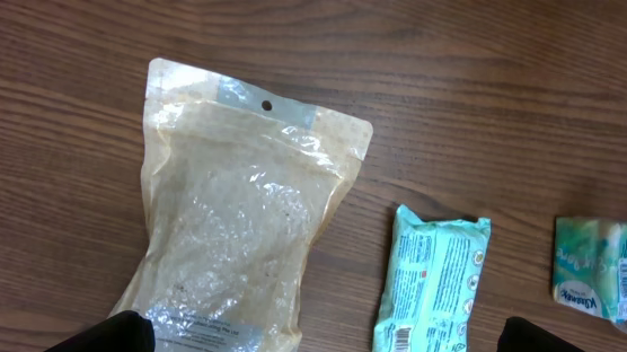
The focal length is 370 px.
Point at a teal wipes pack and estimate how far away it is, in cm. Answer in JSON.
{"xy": [439, 247], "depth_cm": 27.5}
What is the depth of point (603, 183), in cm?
32.0
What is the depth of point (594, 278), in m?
0.280
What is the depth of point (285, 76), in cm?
27.8
